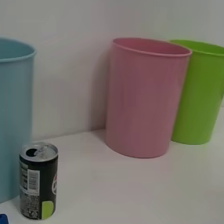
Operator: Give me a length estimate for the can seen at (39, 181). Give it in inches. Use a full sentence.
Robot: Judging from the image, the can seen at (39, 181) is about 4 inches long.
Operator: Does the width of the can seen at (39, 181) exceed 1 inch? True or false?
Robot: True.
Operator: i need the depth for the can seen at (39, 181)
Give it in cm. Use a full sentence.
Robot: The can seen at (39, 181) appears at a camera distance of 42 centimeters.
